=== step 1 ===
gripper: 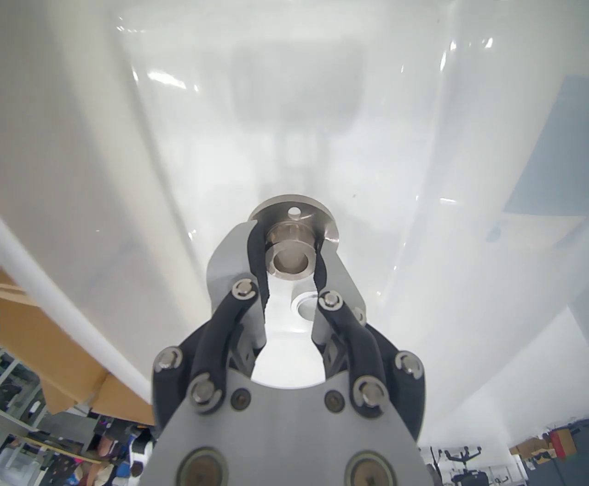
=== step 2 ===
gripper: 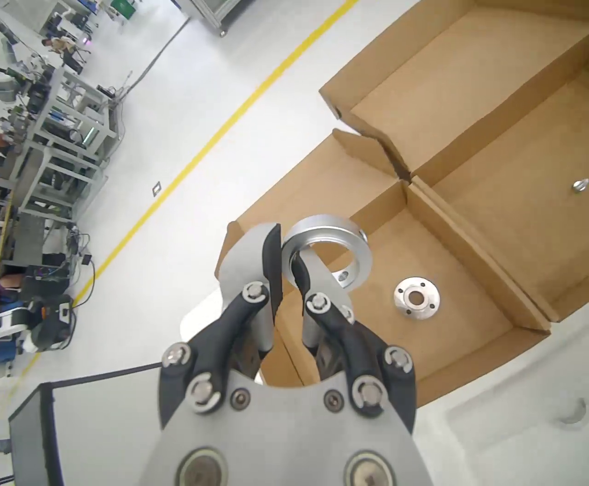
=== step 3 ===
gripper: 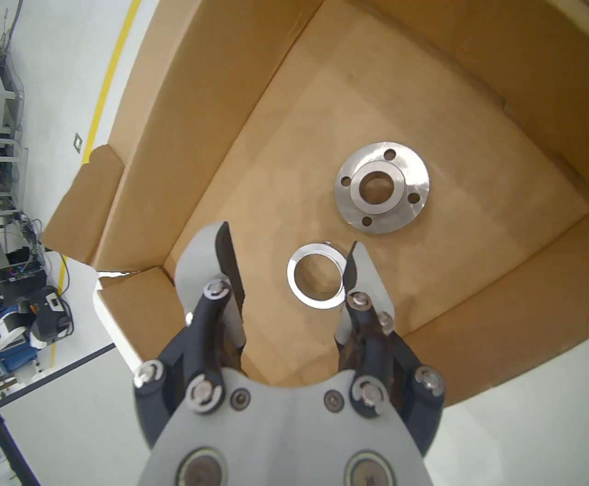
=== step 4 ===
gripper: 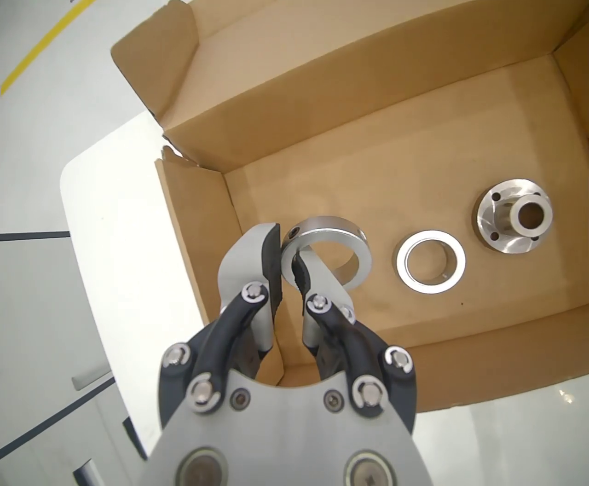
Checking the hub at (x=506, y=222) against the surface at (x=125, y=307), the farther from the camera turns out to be the surface at (x=125, y=307).
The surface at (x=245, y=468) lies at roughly 1.8 inches from the camera.
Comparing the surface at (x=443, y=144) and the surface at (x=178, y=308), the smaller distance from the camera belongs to the surface at (x=443, y=144).
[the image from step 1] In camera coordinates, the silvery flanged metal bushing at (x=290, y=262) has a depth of 5.0 inches.
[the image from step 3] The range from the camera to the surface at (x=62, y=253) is 8.2 inches.
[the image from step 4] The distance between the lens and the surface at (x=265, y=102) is 6.1 inches.
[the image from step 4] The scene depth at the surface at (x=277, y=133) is 7.2 inches.
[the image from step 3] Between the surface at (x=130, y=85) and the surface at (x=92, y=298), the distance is 100.0 inches.
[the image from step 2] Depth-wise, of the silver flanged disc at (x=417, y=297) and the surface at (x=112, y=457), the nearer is the silver flanged disc at (x=417, y=297).
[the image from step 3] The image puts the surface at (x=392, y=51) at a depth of 4.9 inches.
